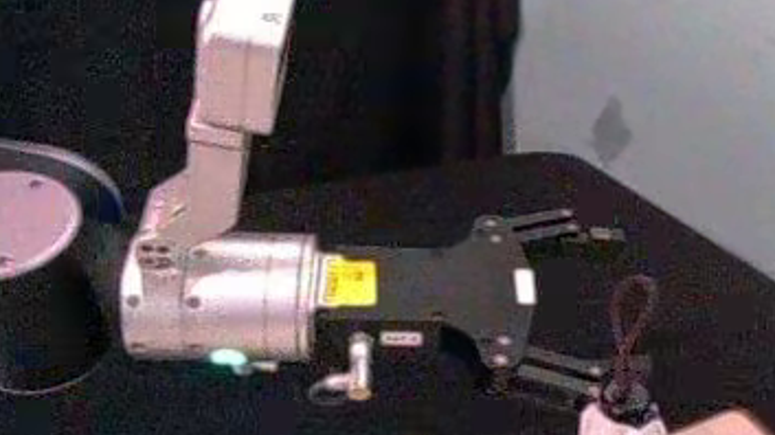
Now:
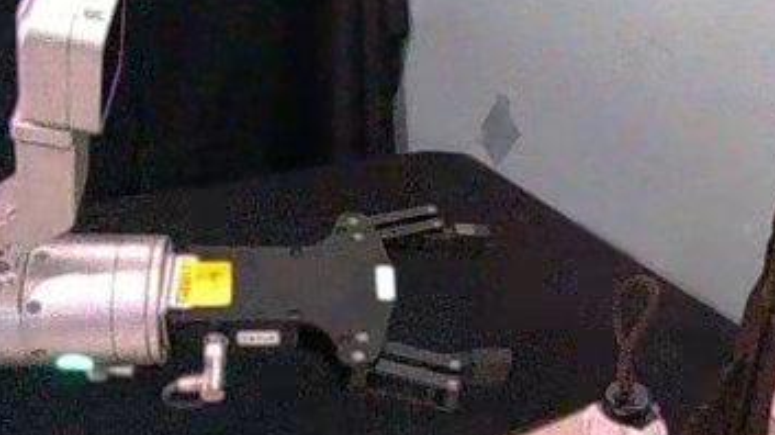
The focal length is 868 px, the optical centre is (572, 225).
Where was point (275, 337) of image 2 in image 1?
[418, 338]
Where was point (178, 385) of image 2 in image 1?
[326, 383]
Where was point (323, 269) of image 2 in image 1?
[464, 270]
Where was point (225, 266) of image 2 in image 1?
[369, 266]
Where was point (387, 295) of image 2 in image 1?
[527, 299]
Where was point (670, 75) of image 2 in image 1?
out of view
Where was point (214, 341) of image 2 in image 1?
[359, 340]
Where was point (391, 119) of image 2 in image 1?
[499, 120]
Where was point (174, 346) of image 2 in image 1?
[321, 344]
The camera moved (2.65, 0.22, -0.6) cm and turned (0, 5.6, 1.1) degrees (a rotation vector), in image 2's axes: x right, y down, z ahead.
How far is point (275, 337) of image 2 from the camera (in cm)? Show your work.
Match in image 1: (418, 338)
Lens distortion: small
Without the rotation = (418, 338) rotated by (0, -5.6, -1.1) degrees = (331, 344)
Shift in x = 331 - 275 = 56 px
Pixels from centre = 331 - 572 = -241 px
Depth = (focal length * move right - pixels from centre * move ahead) / shift = (868 * 2.65 - (-241) * (-0.6)) / 56 = (2300.2 - 144.6) / 56 = 2155.6 / 56 = 38.5 cm
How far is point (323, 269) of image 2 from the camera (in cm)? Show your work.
Match in image 1: (464, 270)
Lens distortion: small
Without the rotation = (464, 270) rotated by (0, -5.6, -1.1) degrees = (377, 274)
Shift in x = 377 - 323 = 54 px
Pixels from centre = 377 - 572 = -195 px
Depth = (focal length * move right - pixels from centre * move ahead) / shift = (868 * 2.65 - (-195) * (-0.6)) / 54 = (2300.2 - 117) / 54 = 2183.2 / 54 = 40.4 cm
